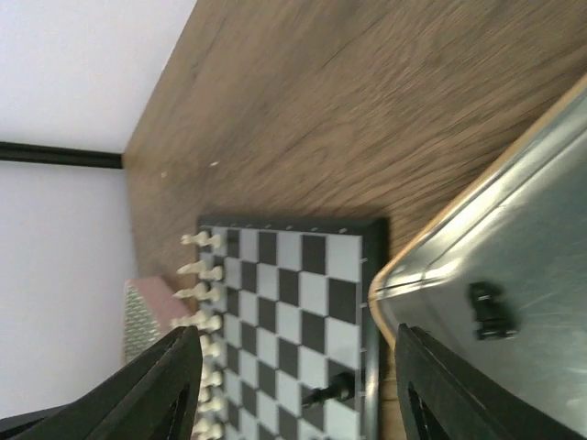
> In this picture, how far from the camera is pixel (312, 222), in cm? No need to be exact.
29 centimetres
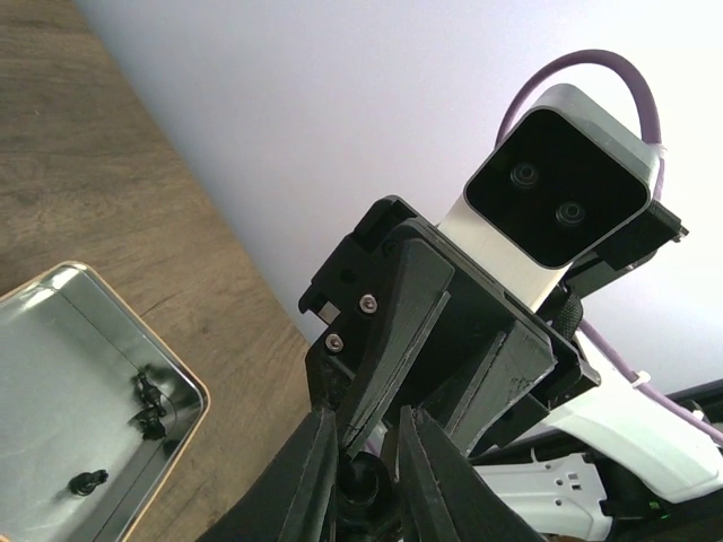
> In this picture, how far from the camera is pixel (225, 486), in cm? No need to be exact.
46 centimetres
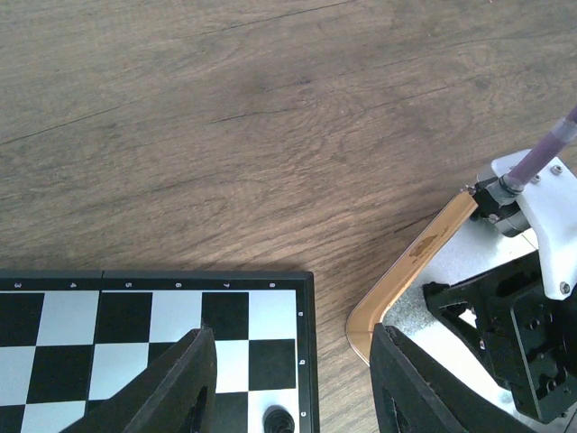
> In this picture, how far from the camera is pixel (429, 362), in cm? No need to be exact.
7 centimetres
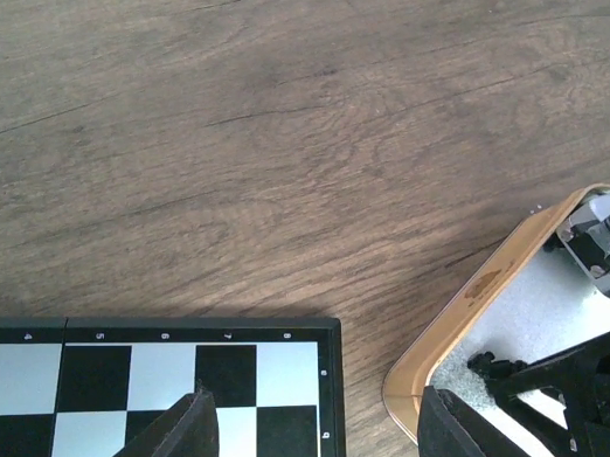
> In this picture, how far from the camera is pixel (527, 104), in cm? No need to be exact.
35 centimetres
